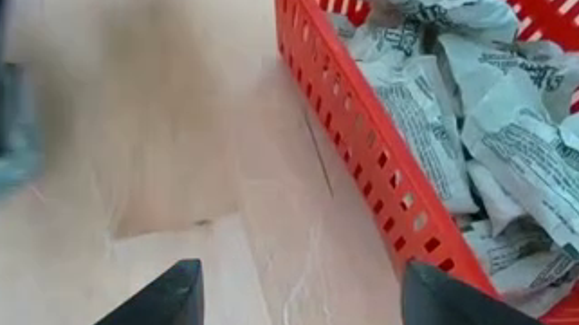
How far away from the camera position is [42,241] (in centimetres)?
18.3

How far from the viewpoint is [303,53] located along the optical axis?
20.2 centimetres

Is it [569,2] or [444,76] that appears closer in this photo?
[444,76]

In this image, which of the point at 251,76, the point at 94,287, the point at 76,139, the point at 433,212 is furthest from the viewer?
the point at 251,76

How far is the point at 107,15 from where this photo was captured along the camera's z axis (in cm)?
22.5

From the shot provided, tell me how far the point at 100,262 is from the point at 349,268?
3.25 inches

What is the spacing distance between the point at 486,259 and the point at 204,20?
0.137 meters

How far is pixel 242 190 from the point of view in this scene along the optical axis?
0.204m

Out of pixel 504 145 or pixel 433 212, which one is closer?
pixel 433 212

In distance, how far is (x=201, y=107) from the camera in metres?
0.215

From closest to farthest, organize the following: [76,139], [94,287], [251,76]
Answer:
[94,287], [76,139], [251,76]

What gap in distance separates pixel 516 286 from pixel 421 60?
7.5 centimetres

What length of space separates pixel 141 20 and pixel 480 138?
0.436 feet

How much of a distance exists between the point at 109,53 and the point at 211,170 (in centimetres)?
6.1

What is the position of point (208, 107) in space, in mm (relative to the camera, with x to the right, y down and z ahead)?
(-30, -20, 216)

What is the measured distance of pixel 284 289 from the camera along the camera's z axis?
19.1 centimetres

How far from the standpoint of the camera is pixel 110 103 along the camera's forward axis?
0.685 ft

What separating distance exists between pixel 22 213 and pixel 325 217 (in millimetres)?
102

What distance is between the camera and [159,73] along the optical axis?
21.8 centimetres

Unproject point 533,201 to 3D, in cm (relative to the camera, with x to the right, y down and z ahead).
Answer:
(6.9, 1.1, 17.0)

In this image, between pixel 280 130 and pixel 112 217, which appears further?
pixel 280 130

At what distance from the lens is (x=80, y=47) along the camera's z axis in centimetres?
21.6

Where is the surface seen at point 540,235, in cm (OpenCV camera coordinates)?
(7.8, 2.3, 18.6)
